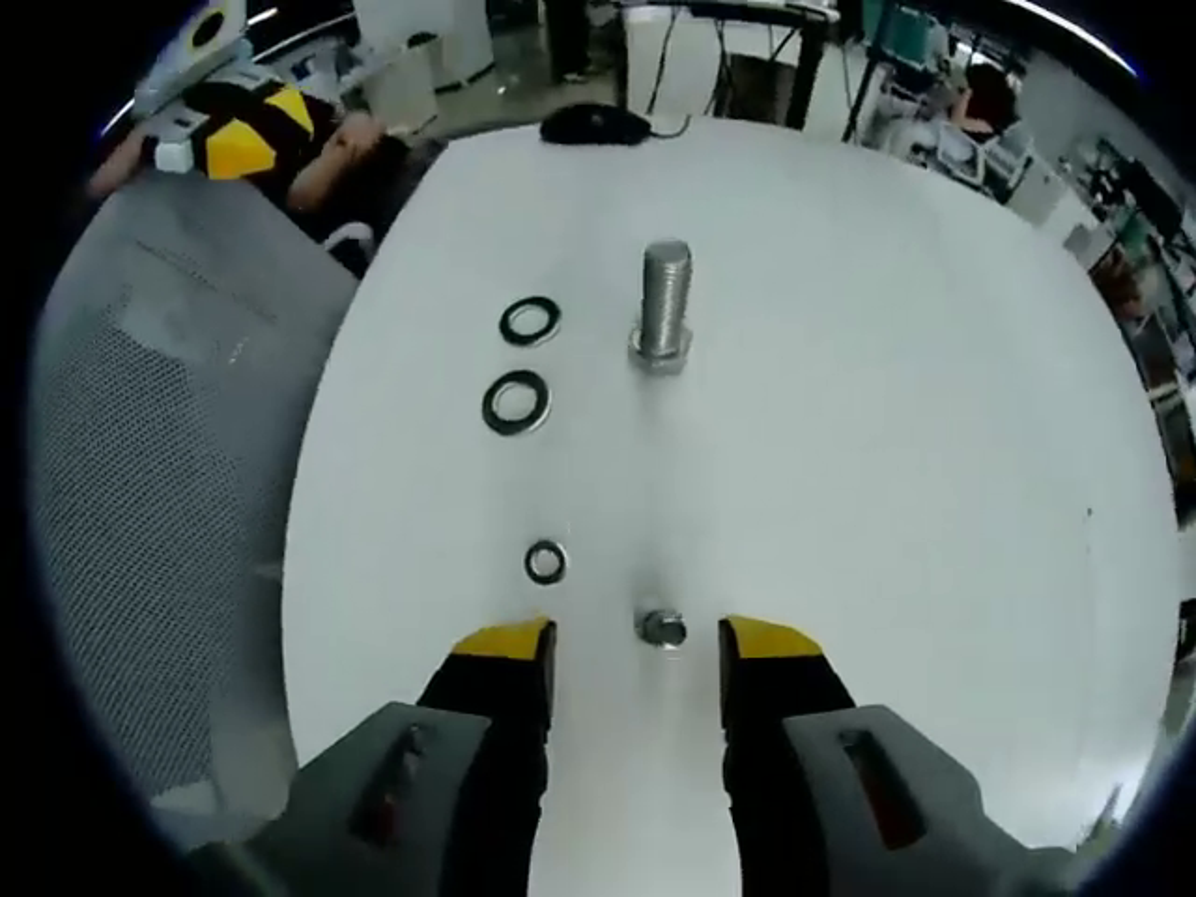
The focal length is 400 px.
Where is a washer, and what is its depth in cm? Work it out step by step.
Position in the image: (542, 303)
Opposite edges: (499, 331), (560, 311)
Size in pixels = sqrt((560 - 499)**2 + (331 - 311)**2) = 64 px
Actual size ~ 3.6 cm
Distance = focal length * actual size / size in pixels = 400 * 3.6 / 64 = 22.5 cm
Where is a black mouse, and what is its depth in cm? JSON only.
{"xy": [583, 122], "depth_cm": 28.2}
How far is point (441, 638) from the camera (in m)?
0.148
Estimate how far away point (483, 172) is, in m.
0.292
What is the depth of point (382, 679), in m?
0.139
